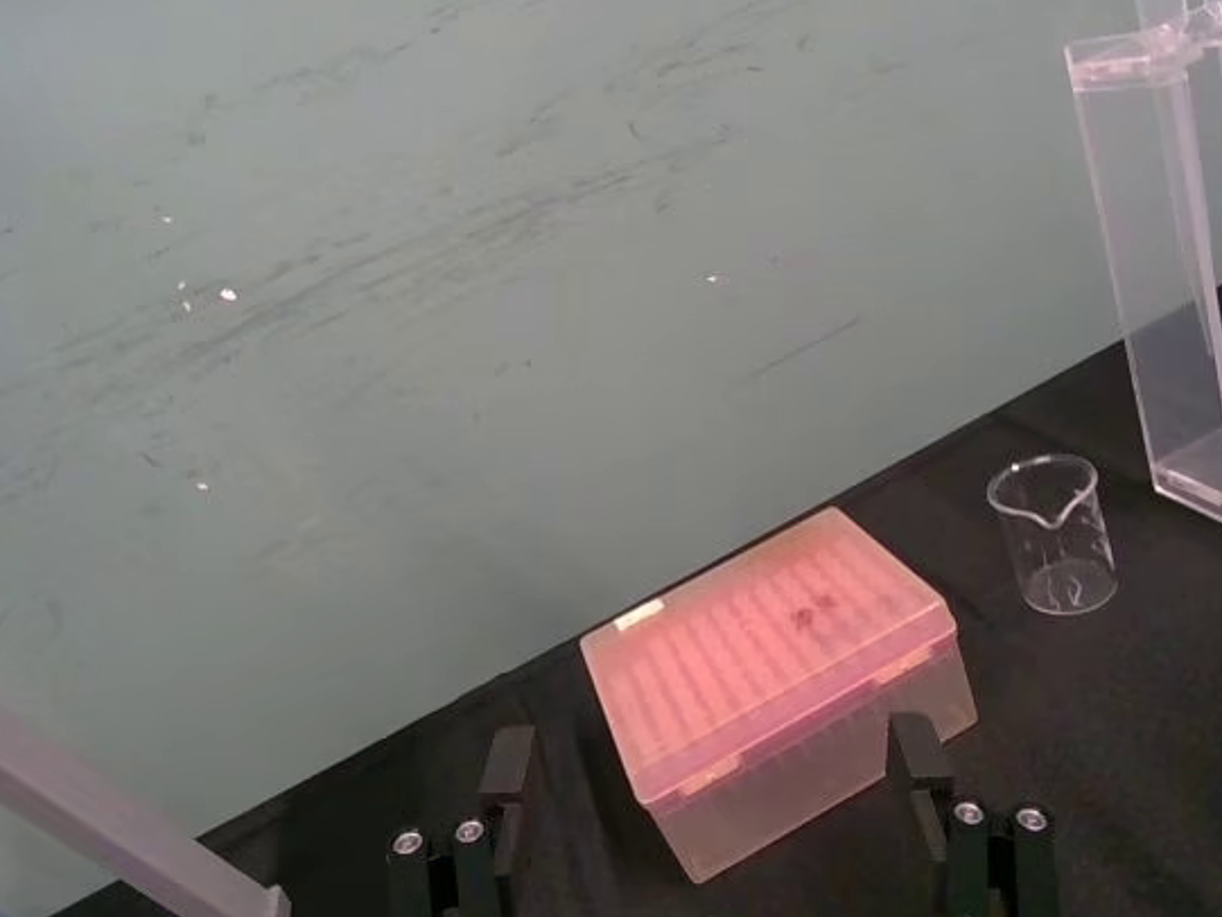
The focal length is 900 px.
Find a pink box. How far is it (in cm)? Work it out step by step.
Location: (766, 671)
Endpoints: (625, 770), (941, 594)
Apparent size = √((941 - 625)² + (770 - 594)²) = 362 px
Physical size ≈ 11.5 cm
Depth = focal length × physical size / apparent size = 900 × 11.5 / 362 = 28.6 cm
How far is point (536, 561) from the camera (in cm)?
68.5
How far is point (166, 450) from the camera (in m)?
0.582
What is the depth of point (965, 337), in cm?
74.1
